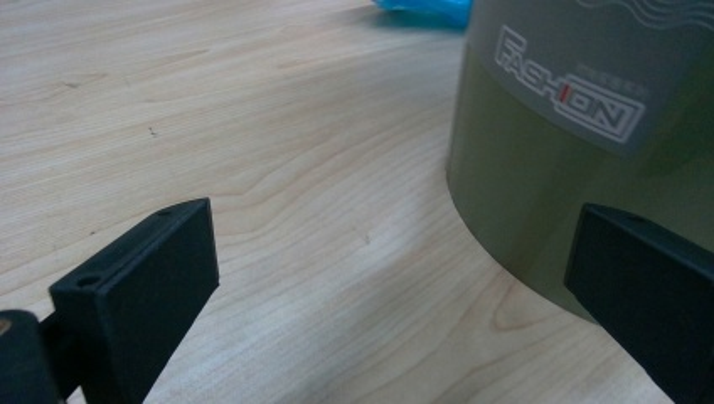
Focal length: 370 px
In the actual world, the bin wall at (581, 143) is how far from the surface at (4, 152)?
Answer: 0.271 meters
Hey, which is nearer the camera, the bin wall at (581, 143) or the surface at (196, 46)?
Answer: the bin wall at (581, 143)
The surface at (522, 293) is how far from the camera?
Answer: 0.148 meters
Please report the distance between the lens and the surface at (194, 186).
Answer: 0.183 meters
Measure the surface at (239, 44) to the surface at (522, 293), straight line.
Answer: 0.268 meters
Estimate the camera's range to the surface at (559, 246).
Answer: 0.126 meters
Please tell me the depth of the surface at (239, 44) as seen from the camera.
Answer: 0.289 meters
